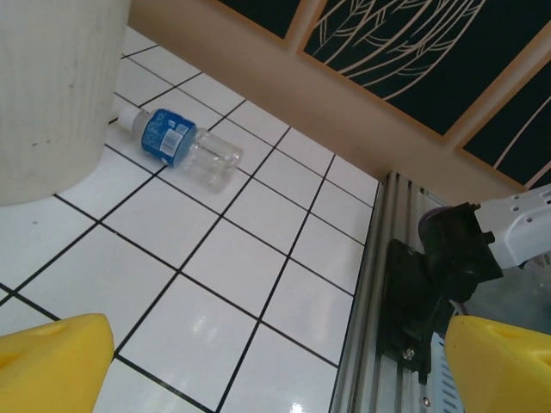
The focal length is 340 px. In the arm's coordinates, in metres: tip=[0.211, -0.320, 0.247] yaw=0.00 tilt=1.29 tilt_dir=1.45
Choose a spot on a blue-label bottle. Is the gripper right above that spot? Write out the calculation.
Blue-label bottle: pixel (182, 149)
Spot straight below the gripper: below the image
Offset right in the image ≈ -0.050 m
Offset up in the image ≈ 0.312 m
Image right, in the arm's axes = (cos(yaw), sin(yaw)) = (cos(0.00), sin(0.00)) = (1.000, 0.000)
Image up, in the arm's axes = (-sin(yaw), cos(yaw)) = (0.000, 1.000)
Move = offset right × image right + offset up × image up = -0.050 × (1.000, 0.000) + 0.312 × (0.000, 1.000) = (-0.050, 0.312) m
New position = tip + move = (0.211, -0.320) + (-0.050, 0.312) = (0.161, -0.008) m
Length of the move = √((-0.050)² + 0.312²) = 0.316 m
Lined up (within 0.02 m)? 0.316 ≥ 0.02, so no
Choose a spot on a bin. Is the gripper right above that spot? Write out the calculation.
Bin: pixel (52, 86)
Spot straight below the gripper: below the image
Offset right in the image ≈ -0.152 m
Offset up in the image ≈ 0.207 m
Image right, in the arm's axes = (cos(yaw), sin(yaw)) = (cos(0.00), sin(0.00)) = (1.000, 0.000)
Image up, in the arm's axes = (-sin(yaw), cos(yaw)) = (0.000, 1.000)
Move = offset right × image right + offset up × image up = -0.152 × (1.000, 0.000) + 0.207 × (0.000, 1.000) = (-0.152, 0.207) m
New position = tip + move = (0.211, -0.320) + (-0.152, 0.207) = (0.059, -0.113) m
Length of the move = √((-0.152)² + 0.207²) = 0.257 m
Lined up (within 0.02 m)? 0.257 ≥ 0.02, so no
